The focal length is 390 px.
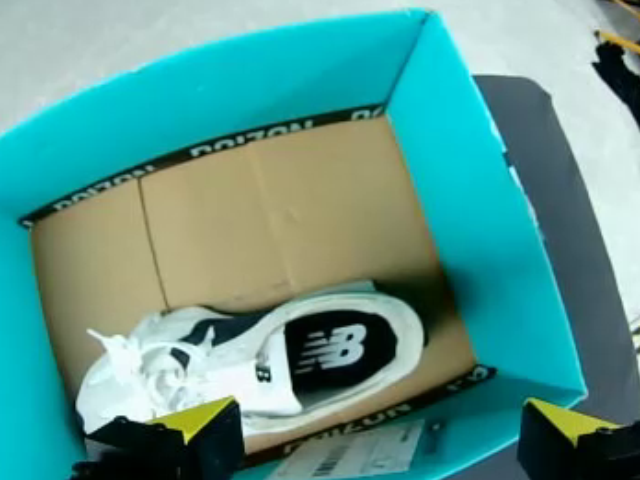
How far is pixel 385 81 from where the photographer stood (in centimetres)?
32.0

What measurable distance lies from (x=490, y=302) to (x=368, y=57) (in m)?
0.216

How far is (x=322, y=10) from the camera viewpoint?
4.288 feet

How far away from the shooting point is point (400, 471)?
7.62 inches

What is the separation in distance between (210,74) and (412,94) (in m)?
0.166

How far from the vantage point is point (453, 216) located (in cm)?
30.5

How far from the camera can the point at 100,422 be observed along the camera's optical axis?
248mm

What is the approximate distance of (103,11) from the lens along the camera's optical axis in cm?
122.9

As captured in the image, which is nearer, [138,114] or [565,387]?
[565,387]

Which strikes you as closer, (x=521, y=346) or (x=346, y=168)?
(x=521, y=346)

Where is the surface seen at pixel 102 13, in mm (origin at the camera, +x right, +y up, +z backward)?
(-939, 931, -1227)

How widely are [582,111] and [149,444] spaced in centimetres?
182.2

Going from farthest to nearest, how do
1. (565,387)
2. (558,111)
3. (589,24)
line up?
(589,24) > (558,111) > (565,387)

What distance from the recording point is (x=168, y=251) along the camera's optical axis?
0.340m

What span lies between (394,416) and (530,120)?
36.8cm

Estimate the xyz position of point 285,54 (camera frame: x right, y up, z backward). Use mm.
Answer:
(-27, 129, -250)

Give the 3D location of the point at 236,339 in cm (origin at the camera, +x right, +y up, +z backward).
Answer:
(-5.6, -6.3, -24.4)

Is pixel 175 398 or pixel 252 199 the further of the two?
pixel 252 199

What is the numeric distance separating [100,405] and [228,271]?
16.3 centimetres

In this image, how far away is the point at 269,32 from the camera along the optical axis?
0.223 meters

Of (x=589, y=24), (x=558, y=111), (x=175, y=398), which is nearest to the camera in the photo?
(x=175, y=398)

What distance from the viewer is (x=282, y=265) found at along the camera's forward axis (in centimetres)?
34.4

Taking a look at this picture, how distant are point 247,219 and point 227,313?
0.085 metres
